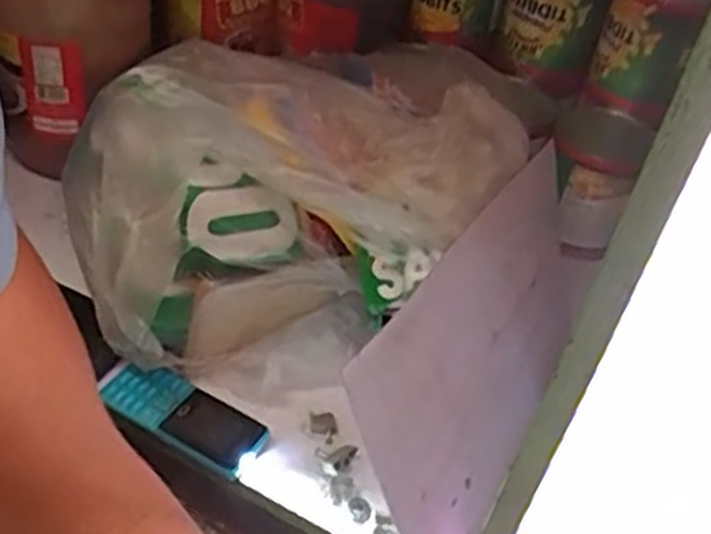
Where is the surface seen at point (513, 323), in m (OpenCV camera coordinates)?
(0.117, 0.042, 0.632)

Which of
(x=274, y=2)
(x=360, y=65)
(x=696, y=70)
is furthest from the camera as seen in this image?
(x=274, y=2)

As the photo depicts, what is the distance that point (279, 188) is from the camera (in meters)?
0.574

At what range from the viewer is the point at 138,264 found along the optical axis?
53.5 cm

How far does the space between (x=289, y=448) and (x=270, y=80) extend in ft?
0.894

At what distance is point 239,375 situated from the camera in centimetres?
66.1

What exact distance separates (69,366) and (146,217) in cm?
23.3

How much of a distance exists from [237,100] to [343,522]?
309 millimetres

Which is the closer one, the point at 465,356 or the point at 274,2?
the point at 465,356

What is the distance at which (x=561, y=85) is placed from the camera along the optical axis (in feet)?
2.865

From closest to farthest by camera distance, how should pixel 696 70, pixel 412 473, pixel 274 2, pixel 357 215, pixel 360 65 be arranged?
pixel 696 70, pixel 412 473, pixel 357 215, pixel 360 65, pixel 274 2

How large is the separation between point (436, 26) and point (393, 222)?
1.296 ft

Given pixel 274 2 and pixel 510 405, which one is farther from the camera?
pixel 274 2

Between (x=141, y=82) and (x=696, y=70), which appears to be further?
(x=141, y=82)

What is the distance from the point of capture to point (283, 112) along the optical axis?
0.597 meters

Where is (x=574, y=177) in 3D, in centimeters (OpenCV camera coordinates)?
(20.6, -8.4, 80.3)

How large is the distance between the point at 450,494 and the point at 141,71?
1.190 feet

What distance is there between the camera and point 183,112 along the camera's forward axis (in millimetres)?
572

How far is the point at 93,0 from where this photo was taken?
2.464 ft

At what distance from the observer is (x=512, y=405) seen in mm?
621

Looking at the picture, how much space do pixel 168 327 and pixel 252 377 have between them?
86mm

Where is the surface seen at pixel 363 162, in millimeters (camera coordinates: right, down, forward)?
(5, -73, 588)

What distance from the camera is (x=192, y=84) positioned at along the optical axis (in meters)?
0.604
